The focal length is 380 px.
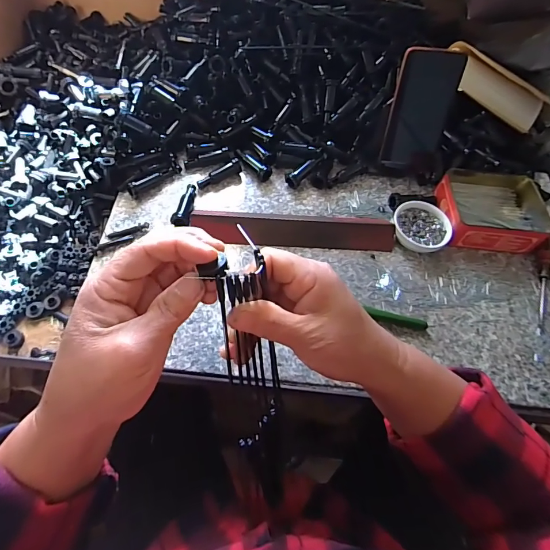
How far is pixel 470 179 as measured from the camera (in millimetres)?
530

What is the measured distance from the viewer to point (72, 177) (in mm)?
488

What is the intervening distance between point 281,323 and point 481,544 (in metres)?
0.261

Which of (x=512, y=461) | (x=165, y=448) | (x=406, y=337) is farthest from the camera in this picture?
(x=165, y=448)

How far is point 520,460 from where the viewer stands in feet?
1.002

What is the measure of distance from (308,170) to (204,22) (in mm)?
287

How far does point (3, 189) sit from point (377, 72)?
53.9cm

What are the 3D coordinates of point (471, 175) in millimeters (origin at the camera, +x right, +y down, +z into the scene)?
(274, -143, 533)

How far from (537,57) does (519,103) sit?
0.291ft

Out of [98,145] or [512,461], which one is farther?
[98,145]

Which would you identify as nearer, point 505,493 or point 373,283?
point 505,493

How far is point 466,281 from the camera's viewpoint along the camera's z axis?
504mm

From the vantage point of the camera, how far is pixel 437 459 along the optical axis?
0.313 meters

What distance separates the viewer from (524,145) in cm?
60.9

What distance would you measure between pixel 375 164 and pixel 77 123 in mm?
437

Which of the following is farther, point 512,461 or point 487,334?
point 487,334

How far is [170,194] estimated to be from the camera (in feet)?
1.707

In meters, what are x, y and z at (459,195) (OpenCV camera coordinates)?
(0.267, -0.120, 0.556)

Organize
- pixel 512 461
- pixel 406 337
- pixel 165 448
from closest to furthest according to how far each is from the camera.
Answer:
1. pixel 512 461
2. pixel 406 337
3. pixel 165 448

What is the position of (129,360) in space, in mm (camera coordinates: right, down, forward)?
(-76, 42, 206)

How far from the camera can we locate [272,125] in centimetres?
56.2

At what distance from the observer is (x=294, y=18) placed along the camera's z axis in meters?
0.551

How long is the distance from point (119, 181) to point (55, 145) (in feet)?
0.327
